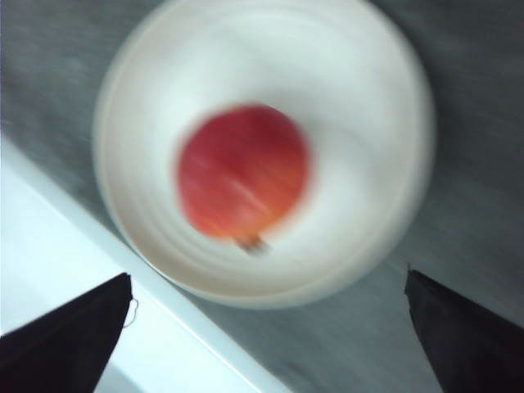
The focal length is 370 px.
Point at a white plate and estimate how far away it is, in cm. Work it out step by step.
Pixel: (330, 63)
Opposite edges: (94, 153), (431, 153)
Size in pixels = 431 - 94 = 337 px
Physical size ~ 21.1 cm
Depth = focal length * physical size / size in pixels = 370 * 21.1 / 337 = 23.2 cm
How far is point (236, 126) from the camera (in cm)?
18.1
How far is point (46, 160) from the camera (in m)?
0.278
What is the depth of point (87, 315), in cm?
8.9
